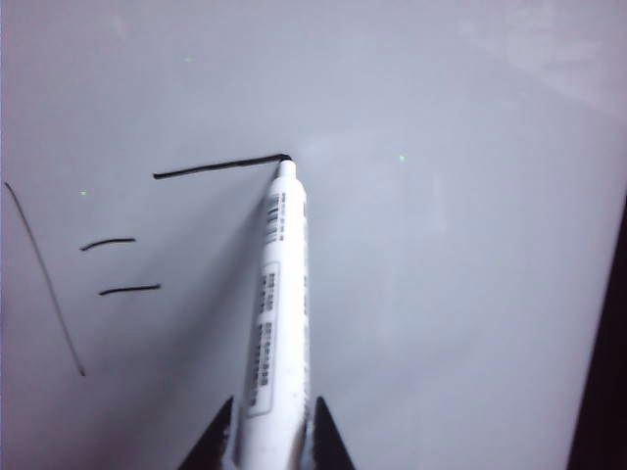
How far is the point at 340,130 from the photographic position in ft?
0.57

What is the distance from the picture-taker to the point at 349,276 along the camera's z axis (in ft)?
0.67

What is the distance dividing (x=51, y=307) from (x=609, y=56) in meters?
0.28

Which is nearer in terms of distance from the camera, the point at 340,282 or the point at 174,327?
the point at 340,282

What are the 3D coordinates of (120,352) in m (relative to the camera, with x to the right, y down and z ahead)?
(-0.115, 0.069, 0.259)

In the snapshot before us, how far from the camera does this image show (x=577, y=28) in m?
0.14

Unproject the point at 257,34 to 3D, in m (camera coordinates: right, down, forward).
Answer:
(-0.022, -0.072, 0.161)

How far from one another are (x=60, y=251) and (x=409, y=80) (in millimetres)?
190

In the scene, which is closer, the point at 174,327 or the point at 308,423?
the point at 308,423

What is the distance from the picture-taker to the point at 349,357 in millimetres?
229

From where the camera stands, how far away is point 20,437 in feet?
1.08

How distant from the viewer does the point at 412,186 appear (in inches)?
7.00

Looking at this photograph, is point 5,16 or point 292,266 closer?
point 292,266

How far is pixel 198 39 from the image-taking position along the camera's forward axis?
6.53 inches

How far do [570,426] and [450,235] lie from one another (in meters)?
0.13

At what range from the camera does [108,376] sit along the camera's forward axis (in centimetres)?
27.2

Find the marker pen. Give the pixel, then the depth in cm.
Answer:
(276, 324), 11.2 cm

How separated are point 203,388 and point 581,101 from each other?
0.23 meters
